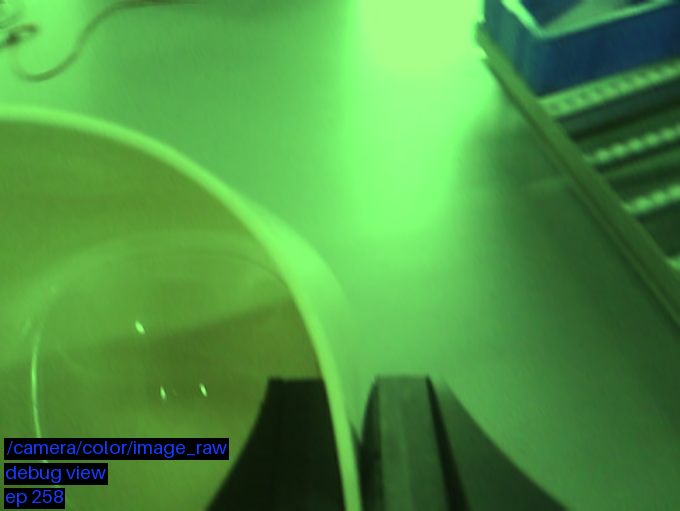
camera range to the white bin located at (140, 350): 0.20 meters.
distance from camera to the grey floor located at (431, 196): 1.53 meters.
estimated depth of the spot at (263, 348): 0.19 meters.
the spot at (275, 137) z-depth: 1.71 meters.
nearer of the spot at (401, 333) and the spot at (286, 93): The spot at (401, 333).
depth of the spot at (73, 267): 0.18 meters.
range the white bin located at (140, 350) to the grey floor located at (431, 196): 1.38 meters.
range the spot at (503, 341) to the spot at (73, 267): 1.16 meters.
